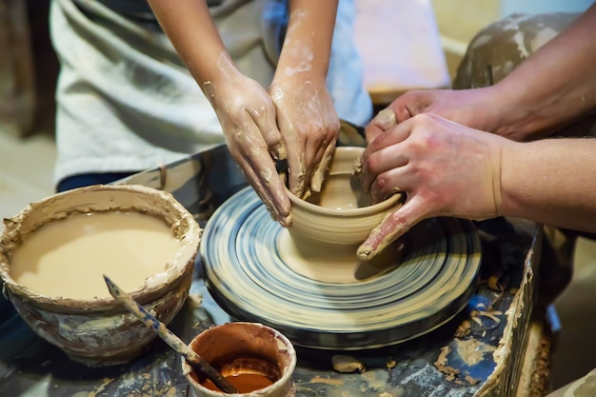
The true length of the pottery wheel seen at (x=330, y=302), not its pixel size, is 29.5 cm.
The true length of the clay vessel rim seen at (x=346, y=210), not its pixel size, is 11.5 cm.
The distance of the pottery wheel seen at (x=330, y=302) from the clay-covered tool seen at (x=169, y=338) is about 22.8 cm.
